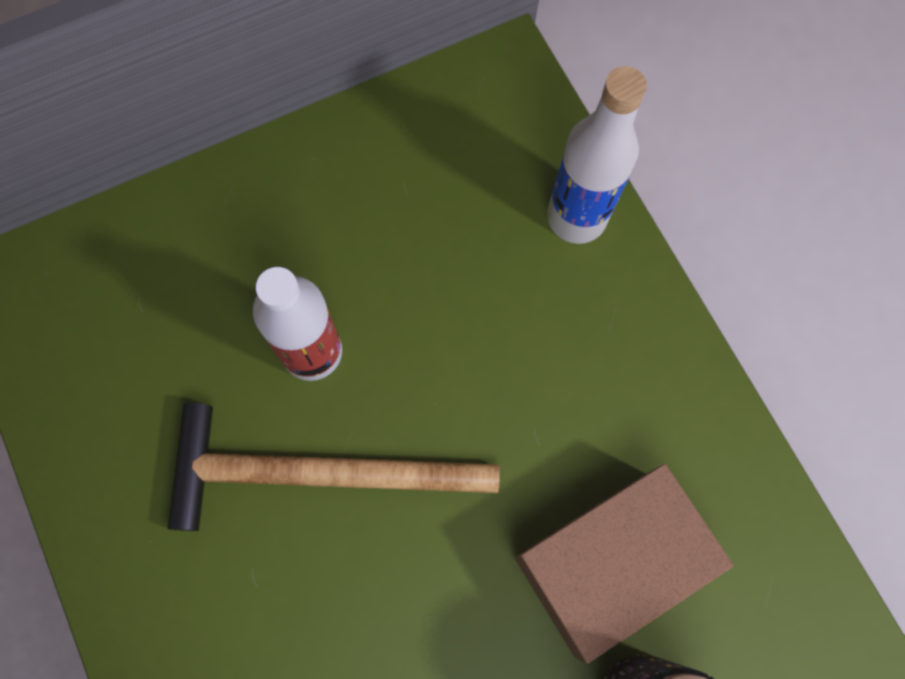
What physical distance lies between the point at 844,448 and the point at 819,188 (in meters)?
0.47

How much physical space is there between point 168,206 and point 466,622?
487 millimetres

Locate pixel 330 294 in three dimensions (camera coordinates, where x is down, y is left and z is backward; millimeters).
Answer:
(-43, 117, -822)

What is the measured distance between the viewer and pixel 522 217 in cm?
84.7

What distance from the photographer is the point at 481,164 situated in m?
0.86

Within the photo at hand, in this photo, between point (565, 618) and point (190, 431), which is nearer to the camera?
point (565, 618)

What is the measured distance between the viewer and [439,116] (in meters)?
0.88

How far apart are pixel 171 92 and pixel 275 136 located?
0.13 meters

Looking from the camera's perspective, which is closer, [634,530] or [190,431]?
[634,530]

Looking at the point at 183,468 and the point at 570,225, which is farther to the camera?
the point at 570,225

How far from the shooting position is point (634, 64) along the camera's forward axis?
1599 mm

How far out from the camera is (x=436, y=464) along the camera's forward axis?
2.484 feet

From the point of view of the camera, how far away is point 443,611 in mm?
743

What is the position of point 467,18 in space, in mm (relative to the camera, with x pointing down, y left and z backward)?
(-326, -16, -871)

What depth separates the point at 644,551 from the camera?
69.3 centimetres

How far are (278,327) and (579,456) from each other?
0.30 m

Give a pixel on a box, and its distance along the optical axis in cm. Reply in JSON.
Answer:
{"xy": [623, 563], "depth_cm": 69.0}

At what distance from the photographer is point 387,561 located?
0.75m
